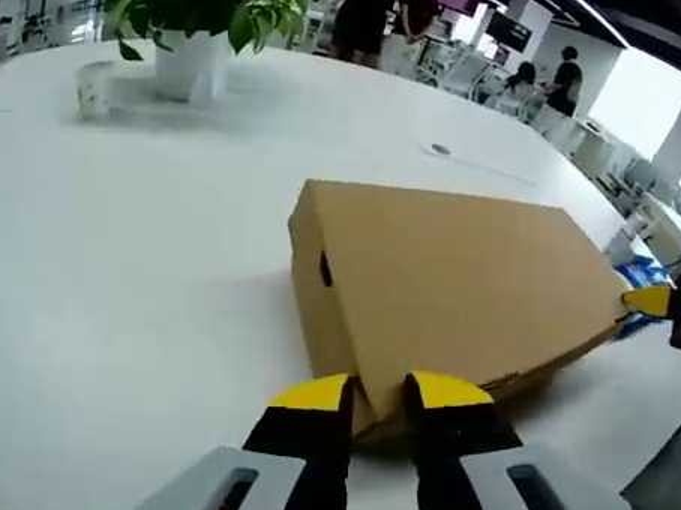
The spot at pixel column 177, row 147 is at a depth of 35.5 cm.
From where the picture was taken, the spot at pixel column 584, row 390 is about 23.3 cm away.
Between the spot at pixel column 617, row 143 and the spot at pixel column 639, row 372, the one that lies farther from the camera is the spot at pixel column 617, row 143.
The difference in camera distance, the spot at pixel column 125, row 212 minus the spot at pixel column 198, row 300, is 3.7 cm.
